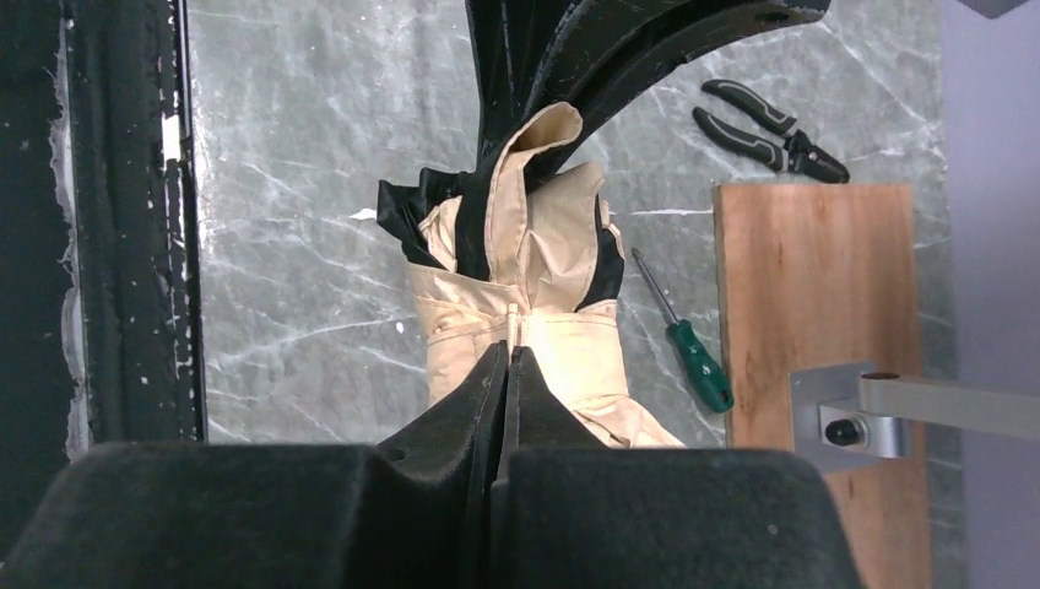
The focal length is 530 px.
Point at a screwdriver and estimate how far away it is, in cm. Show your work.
Pixel: (709, 381)
Endpoints: (637, 265), (728, 410)
Size in the image = sqrt((728 - 637)**2 + (410 - 265)**2) = 171 px
Physical size ~ 14.5 cm
Distance = focal length * physical size / size in the image = 530 * 14.5 / 171 = 44.9 cm
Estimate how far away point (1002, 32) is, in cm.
51.2
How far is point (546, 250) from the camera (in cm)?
15.3
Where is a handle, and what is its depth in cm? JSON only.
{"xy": [735, 140], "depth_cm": 47.7}
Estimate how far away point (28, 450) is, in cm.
33.4
